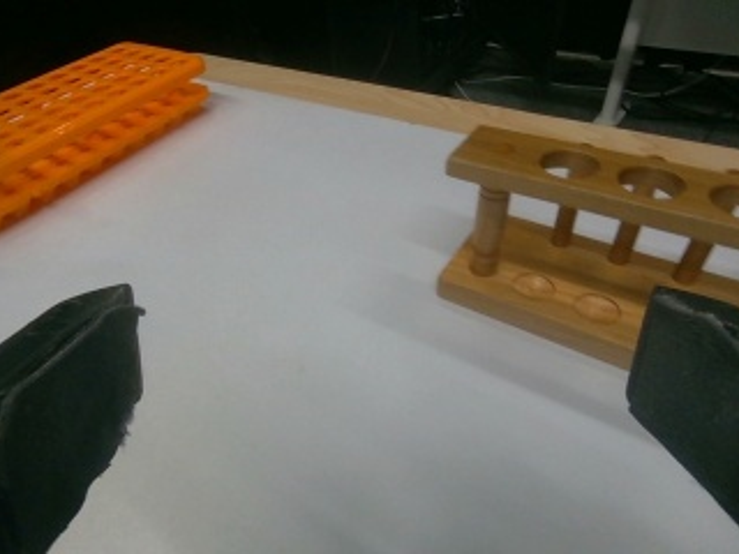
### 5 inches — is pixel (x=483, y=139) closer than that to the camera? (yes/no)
No.

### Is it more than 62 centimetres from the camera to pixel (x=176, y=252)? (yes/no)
No.

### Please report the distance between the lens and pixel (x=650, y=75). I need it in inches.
72.7 inches.

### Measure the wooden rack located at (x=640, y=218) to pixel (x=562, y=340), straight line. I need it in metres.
0.077 metres.

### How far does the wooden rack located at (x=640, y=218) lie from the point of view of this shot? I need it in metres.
0.188 metres.

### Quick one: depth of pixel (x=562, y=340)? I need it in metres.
0.245 metres.

